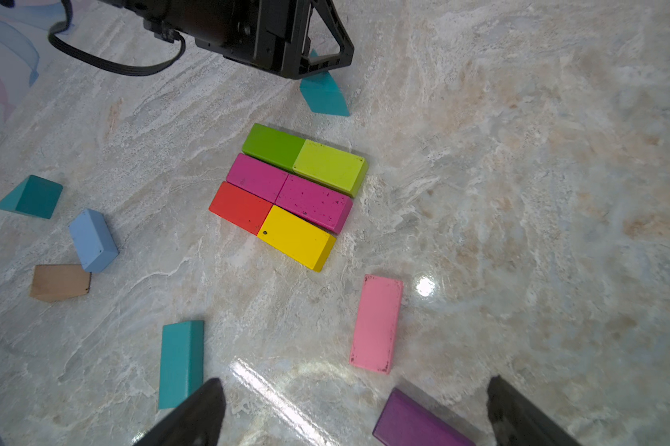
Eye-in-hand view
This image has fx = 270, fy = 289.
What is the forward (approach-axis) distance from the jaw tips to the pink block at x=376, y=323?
8.2 cm from the fingertips.
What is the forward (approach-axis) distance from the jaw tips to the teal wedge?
20.7 cm from the fingertips.
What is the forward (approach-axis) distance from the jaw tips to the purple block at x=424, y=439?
3.5 cm from the fingertips.
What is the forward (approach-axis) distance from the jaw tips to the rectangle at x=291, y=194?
16.0 cm from the fingertips.
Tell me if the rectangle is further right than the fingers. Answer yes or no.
No
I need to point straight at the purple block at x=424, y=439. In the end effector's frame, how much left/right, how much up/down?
Move the gripper 4.0 cm to the right and 9.1 cm down.
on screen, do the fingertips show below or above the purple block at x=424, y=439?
The fingertips appear above the purple block at x=424, y=439 in the image.
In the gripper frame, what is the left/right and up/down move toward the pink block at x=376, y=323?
To center the pink block at x=376, y=323 on the tool axis, the gripper moves 1.1 cm to the right and 4.6 cm down.
